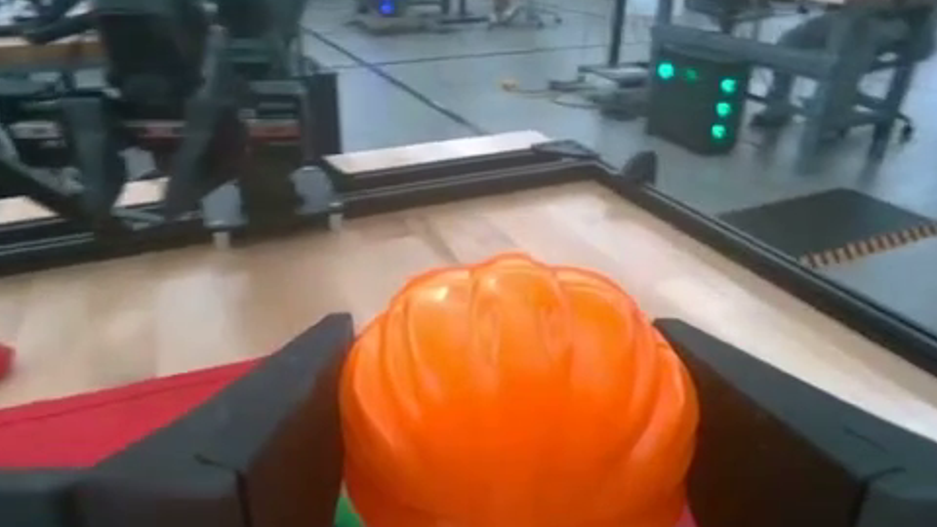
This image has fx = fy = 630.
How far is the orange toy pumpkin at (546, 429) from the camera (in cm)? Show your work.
True size ≈ 4.7 cm
Endpoints: (342, 429), (695, 429)
Size in pixels = 695 − 342 = 353 px
Depth = focal length × true size / size in pixels = 630 × 4.7 / 353 = 8.4 cm
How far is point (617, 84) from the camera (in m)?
4.15
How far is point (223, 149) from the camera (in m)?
0.39
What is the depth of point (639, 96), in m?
4.00
